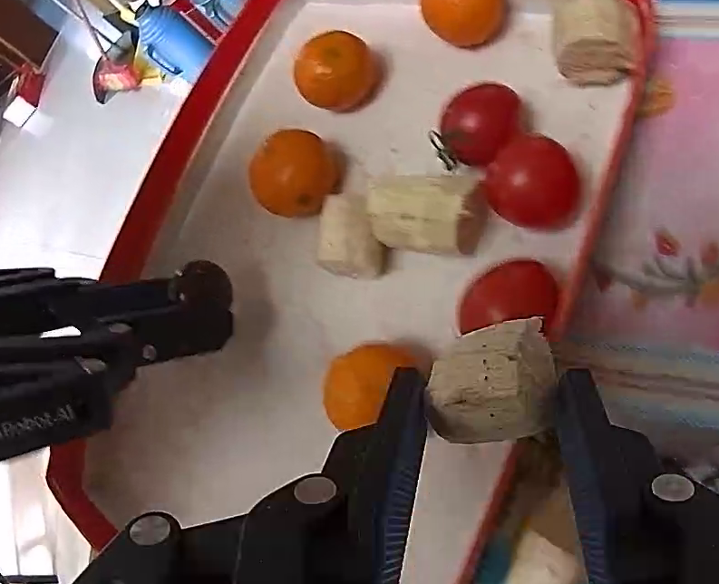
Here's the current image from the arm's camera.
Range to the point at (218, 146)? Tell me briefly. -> Roughly 28.3 cm.
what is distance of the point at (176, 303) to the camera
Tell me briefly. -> Looks like 21.3 cm.
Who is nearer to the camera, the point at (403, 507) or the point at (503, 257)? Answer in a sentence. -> It's the point at (403, 507).
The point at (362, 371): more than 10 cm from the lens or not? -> yes
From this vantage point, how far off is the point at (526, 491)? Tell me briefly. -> Maybe 17.1 cm.
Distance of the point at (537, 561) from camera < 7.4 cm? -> no
